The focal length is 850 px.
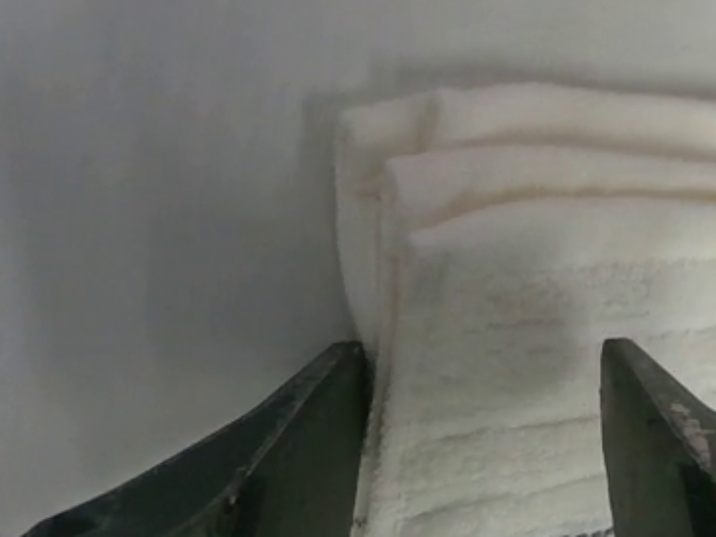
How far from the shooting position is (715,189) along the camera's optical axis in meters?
0.155

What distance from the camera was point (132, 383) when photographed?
14.1 centimetres

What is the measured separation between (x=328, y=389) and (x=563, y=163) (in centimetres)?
5.8

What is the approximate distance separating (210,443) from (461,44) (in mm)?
80

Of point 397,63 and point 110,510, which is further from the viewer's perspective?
point 397,63

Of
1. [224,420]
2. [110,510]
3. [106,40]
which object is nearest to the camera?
[110,510]

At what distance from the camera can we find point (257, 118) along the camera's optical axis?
13.5cm

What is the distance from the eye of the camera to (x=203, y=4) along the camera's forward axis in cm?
12.8

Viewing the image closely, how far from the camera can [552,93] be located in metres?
0.145

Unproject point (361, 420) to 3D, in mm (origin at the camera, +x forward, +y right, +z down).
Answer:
(140, 1, 25)

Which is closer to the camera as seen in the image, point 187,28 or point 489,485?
point 187,28

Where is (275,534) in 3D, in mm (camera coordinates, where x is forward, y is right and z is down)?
(89, -8, 27)

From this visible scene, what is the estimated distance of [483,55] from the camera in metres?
0.145

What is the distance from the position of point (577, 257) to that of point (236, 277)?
59 mm

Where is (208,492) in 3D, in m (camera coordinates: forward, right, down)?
(0.086, -0.014, 0.022)

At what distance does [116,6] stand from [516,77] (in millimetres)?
66

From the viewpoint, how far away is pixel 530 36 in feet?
0.482

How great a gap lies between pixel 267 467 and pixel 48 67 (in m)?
0.067

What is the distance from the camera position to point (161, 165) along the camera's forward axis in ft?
0.436

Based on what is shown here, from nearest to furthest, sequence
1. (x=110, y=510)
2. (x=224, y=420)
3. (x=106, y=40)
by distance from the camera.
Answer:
(x=110, y=510) < (x=106, y=40) < (x=224, y=420)

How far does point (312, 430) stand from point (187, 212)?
4.5 centimetres

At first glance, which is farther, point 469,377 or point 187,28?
point 469,377

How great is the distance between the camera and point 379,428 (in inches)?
5.85
